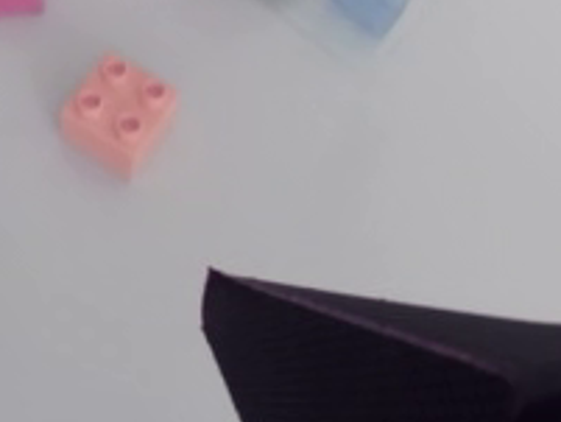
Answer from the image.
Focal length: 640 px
closer one (the spot at pixel 274,322, the spot at pixel 96,202): spot at pixel 274,322
the spot at pixel 171,205 or the spot at pixel 523,15 farther away: spot at pixel 523,15
the spot at pixel 392,286 camera depth (metres): 0.237
